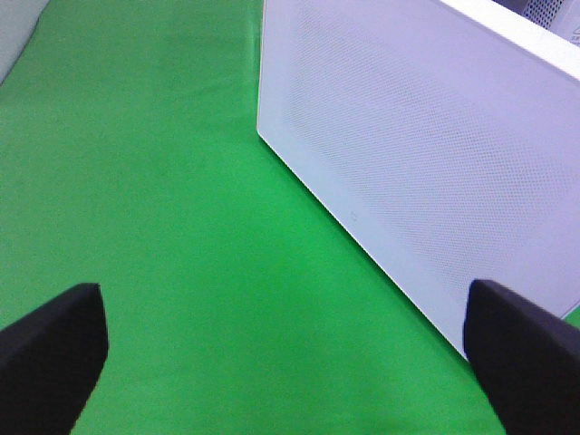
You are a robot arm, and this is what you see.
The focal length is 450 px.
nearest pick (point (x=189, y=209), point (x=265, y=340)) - point (x=265, y=340)
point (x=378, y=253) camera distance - 413 mm
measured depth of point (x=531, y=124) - 243 mm
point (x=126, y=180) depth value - 476 mm
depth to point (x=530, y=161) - 251 mm
